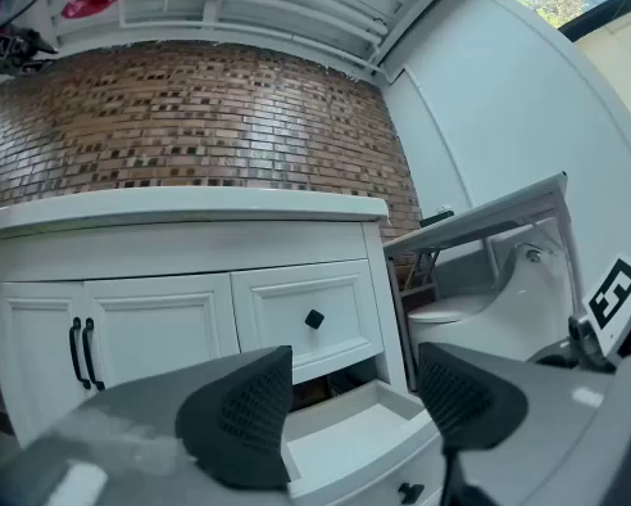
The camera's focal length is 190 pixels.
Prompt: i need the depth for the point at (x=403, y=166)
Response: About 114.6 cm.

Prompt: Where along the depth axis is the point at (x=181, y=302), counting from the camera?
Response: Looks like 29.6 cm.

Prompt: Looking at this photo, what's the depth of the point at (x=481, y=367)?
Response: Looks like 4.6 cm.

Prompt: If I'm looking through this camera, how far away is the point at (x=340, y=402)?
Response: Close to 33.8 cm.

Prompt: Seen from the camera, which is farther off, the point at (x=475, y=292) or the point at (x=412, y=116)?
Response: It would be the point at (x=412, y=116).

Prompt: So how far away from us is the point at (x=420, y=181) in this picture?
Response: It's 107.4 cm away.

